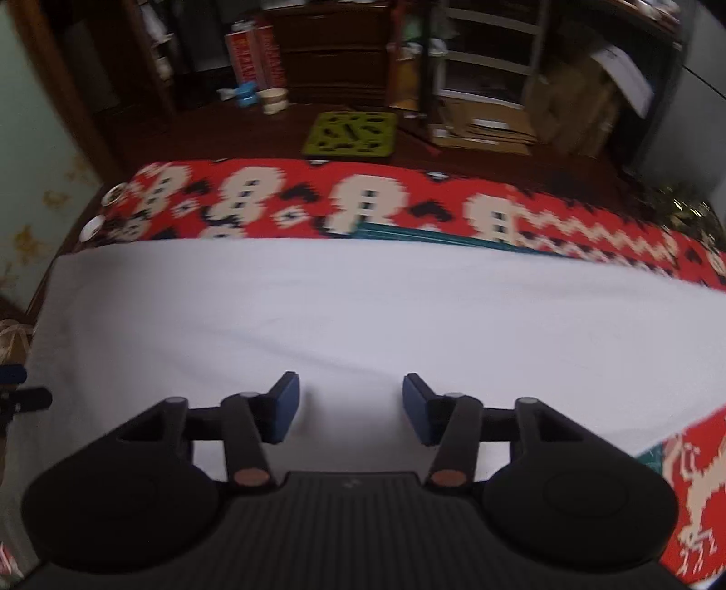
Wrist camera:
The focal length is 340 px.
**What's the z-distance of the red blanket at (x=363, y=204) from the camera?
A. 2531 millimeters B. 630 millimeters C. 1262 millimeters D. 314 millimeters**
D.

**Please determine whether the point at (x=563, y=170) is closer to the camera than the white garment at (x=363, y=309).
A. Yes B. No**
B.

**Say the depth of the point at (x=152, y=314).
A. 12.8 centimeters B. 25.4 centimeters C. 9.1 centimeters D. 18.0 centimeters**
B.

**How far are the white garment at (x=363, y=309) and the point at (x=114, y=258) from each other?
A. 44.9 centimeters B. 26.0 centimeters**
B.

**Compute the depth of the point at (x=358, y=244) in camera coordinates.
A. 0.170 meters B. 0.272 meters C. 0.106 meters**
B.

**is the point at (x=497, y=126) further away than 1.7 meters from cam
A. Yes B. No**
B.

